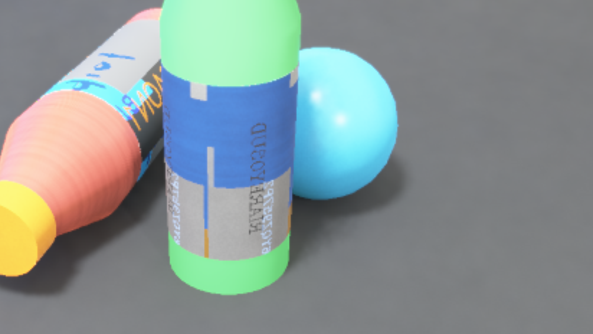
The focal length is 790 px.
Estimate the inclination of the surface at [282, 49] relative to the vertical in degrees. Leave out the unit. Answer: 0
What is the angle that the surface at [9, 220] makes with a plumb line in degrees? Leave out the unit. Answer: 1
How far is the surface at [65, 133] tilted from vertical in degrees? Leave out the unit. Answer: 62
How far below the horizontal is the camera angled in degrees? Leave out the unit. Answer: 31
